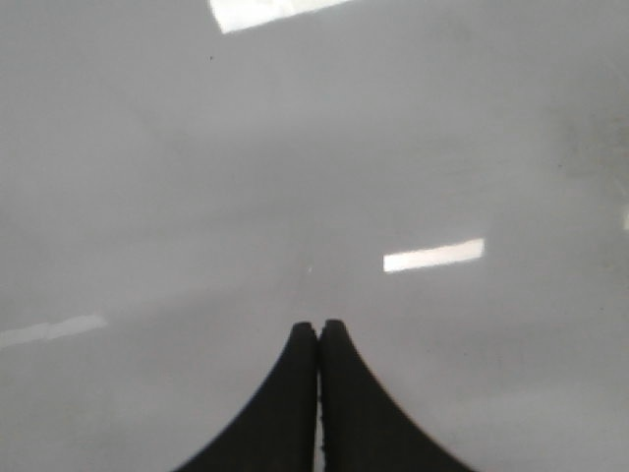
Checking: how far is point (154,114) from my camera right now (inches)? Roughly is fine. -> 8 inches.
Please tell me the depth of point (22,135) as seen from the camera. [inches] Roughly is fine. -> 8 inches.
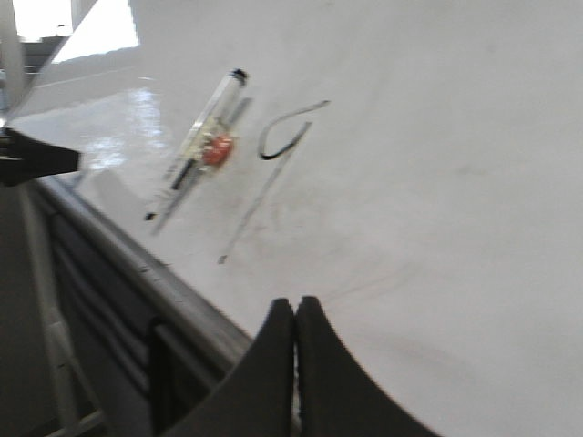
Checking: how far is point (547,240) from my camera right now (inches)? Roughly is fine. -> 8 inches.
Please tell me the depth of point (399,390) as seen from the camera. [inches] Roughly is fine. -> 8 inches.
